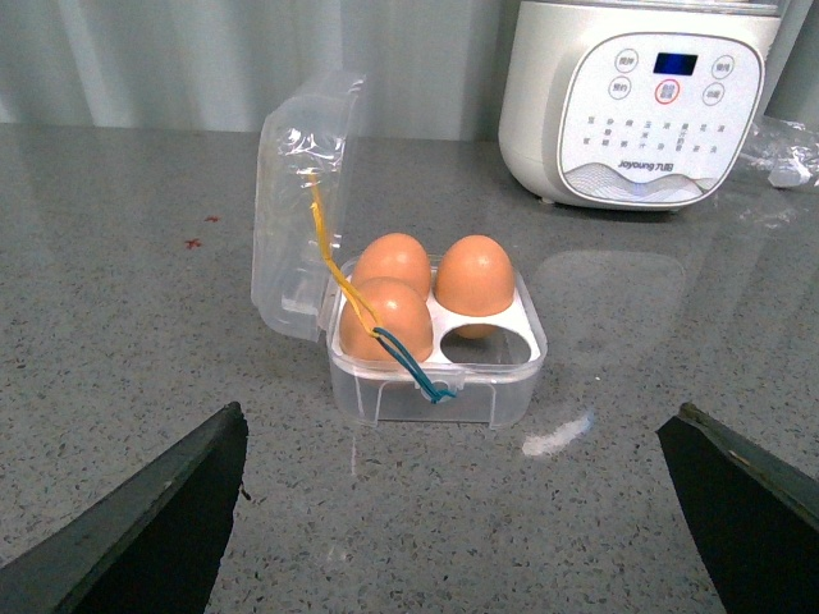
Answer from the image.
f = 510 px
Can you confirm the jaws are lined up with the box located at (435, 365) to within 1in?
No.
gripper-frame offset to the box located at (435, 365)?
0.1in right, 2.4in down and 4.1in forward.
